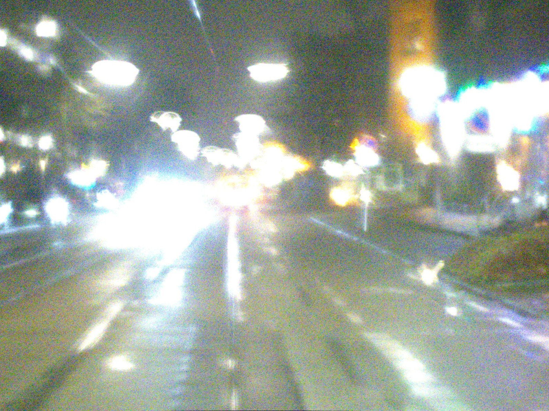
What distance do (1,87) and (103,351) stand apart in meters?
38.2

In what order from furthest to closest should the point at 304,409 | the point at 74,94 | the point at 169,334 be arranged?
the point at 74,94
the point at 169,334
the point at 304,409

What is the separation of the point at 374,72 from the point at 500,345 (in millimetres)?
28135

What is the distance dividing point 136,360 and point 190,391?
6.19ft

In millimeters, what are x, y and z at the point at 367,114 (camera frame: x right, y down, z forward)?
(3188, -3090, 40236)

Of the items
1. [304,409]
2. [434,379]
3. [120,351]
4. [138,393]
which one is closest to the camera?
[304,409]

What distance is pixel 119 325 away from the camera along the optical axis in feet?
45.1

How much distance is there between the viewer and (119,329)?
13.5 metres

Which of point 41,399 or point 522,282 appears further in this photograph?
point 522,282

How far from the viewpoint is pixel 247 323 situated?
14041 millimetres

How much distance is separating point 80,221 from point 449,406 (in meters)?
64.7

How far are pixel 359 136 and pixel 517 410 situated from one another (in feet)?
104

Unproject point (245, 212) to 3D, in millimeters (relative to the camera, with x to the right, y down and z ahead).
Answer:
(-1889, 453, 77479)

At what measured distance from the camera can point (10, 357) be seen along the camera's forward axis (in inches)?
437

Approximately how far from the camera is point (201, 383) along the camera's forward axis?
9691mm

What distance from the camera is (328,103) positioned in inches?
1584

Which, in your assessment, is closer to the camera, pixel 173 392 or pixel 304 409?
pixel 304 409

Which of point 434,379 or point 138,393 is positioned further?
point 434,379

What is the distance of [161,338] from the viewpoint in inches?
504

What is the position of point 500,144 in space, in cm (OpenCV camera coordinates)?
(432, -116, 2254)

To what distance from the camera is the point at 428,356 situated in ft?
37.7

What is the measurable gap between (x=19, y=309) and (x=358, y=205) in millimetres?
25452

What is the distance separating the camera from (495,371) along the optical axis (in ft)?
34.9
